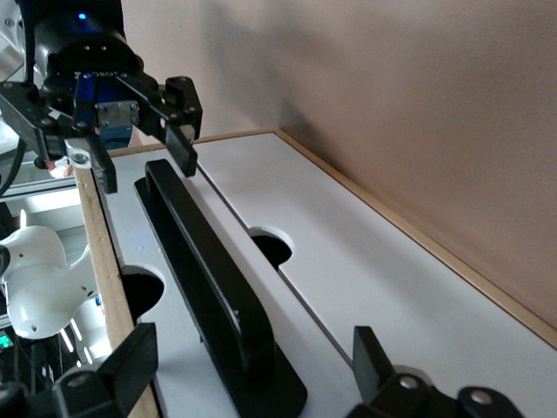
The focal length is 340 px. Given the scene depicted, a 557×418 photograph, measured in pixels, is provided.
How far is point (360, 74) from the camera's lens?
259 millimetres

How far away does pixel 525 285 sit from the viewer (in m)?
0.19

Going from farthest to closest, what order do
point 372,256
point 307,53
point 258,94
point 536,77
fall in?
1. point 258,94
2. point 307,53
3. point 372,256
4. point 536,77

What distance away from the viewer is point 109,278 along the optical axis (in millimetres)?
177

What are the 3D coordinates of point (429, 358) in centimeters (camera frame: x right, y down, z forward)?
(6.9, 6.8, 15.4)

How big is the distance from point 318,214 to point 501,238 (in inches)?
4.43

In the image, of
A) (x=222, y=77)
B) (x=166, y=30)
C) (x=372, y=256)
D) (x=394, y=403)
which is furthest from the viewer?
(x=166, y=30)

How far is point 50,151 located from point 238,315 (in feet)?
0.58

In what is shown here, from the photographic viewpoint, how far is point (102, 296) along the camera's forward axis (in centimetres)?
16.7

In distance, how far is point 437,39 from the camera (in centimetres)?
19.9

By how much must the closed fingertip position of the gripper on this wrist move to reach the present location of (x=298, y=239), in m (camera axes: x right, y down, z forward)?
(0.022, -0.041, 0.051)

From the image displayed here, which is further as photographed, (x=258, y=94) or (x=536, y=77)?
(x=258, y=94)

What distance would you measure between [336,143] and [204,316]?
0.20m

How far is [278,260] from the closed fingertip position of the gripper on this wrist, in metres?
0.06

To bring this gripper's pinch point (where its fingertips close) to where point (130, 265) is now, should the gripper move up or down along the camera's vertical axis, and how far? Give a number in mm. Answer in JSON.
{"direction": "up", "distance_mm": 29}

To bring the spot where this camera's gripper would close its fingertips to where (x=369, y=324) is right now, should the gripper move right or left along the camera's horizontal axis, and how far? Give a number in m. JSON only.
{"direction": "right", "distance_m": 0.055}

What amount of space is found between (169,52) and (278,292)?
66.0cm

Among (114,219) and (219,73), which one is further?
(219,73)

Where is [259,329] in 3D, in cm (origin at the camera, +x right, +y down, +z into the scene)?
(-0.8, 4.7, 13.3)

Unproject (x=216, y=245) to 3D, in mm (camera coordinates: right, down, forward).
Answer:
(-32, 17, 167)

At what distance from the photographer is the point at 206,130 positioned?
0.60 meters

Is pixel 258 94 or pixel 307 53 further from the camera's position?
pixel 258 94

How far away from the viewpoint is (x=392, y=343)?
6.25 inches

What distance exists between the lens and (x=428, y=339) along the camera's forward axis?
162 millimetres

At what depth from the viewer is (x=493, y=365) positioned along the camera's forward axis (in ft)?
0.51

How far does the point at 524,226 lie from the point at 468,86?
0.08 metres

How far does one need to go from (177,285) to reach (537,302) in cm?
19.6
